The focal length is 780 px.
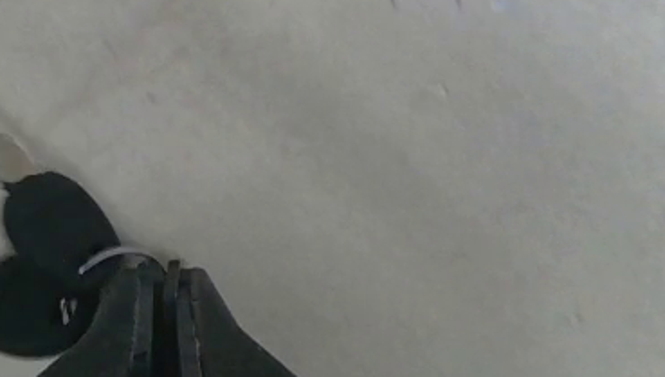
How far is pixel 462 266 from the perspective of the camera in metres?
0.161

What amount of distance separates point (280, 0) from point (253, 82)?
16mm

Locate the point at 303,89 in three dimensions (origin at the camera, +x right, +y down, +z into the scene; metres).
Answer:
(-0.006, -0.019, 0.148)

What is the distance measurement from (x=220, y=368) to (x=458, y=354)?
0.278 feet

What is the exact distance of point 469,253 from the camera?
16.0 cm

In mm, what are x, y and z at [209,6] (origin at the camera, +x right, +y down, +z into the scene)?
(-23, -34, 141)

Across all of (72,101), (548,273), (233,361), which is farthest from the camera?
(548,273)

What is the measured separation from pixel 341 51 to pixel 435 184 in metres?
0.031

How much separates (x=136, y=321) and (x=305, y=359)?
64 millimetres

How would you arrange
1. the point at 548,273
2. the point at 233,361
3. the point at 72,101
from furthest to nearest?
the point at 548,273
the point at 72,101
the point at 233,361

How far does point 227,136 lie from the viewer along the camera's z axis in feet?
0.486

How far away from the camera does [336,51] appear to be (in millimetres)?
147

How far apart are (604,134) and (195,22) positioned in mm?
79

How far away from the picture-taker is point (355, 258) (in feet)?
0.518

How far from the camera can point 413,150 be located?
0.504ft

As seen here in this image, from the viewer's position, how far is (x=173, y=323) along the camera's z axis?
0.349 feet

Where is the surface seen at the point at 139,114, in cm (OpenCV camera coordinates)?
(-3.7, -1.4, 14.5)

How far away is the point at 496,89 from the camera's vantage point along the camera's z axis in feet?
0.500

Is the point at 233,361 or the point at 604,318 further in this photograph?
the point at 604,318

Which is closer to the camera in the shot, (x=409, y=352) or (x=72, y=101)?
(x=72, y=101)

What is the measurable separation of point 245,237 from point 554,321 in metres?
0.063

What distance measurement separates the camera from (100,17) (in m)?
0.139

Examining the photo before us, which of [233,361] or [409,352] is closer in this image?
[233,361]
